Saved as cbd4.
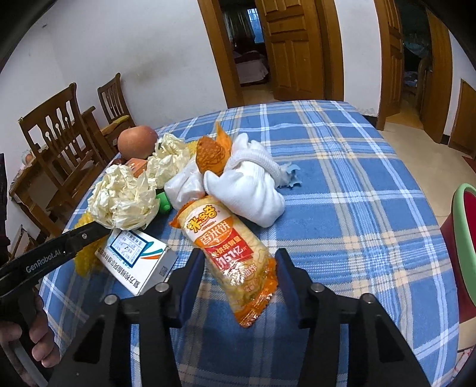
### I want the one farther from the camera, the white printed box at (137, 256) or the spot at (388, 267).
white printed box at (137, 256)

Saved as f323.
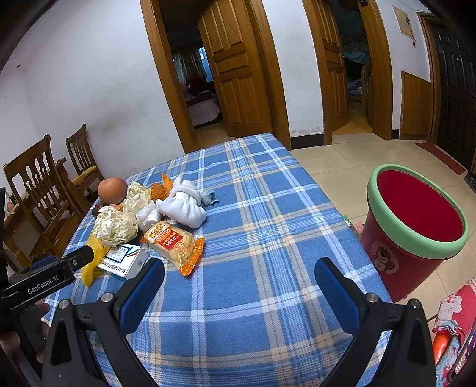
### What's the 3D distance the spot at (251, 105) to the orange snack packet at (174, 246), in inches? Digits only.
74.2

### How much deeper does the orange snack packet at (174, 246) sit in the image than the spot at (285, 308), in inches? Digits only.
2.4

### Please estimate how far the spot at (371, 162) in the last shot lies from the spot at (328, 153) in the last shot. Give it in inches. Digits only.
16.5

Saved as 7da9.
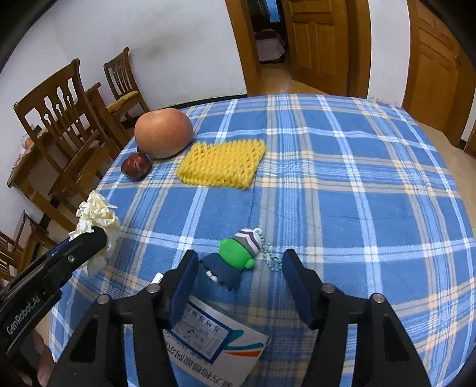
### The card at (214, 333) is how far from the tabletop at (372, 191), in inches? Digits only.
6.7

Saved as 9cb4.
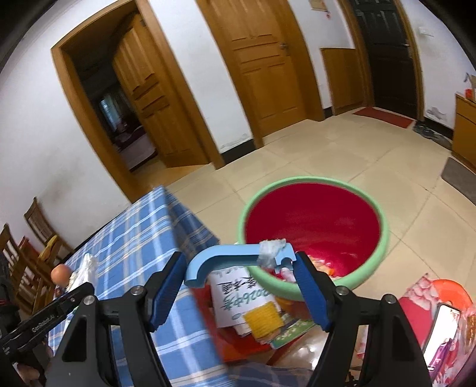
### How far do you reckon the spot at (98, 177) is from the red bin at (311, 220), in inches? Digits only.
67.5

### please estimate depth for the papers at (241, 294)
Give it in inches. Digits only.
18.3

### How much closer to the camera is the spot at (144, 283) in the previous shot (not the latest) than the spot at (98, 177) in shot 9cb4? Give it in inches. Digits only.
45.2

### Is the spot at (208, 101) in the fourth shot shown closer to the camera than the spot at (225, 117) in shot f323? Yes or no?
Yes

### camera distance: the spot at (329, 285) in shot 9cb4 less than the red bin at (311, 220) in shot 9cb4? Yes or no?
Yes

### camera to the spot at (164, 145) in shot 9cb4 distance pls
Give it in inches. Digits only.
78.4

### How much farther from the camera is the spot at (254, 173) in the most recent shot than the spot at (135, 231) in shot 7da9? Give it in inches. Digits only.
49.6

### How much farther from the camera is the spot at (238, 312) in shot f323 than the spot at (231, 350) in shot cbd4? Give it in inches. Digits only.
2.2

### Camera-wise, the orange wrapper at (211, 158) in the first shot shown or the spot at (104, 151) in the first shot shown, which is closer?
orange wrapper at (211, 158) in the first shot shown

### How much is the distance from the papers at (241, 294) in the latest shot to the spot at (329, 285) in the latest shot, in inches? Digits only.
17.3

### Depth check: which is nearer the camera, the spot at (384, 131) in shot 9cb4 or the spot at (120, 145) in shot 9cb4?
spot at (384, 131) in shot 9cb4

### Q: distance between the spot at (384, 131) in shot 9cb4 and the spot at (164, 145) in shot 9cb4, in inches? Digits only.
96.6

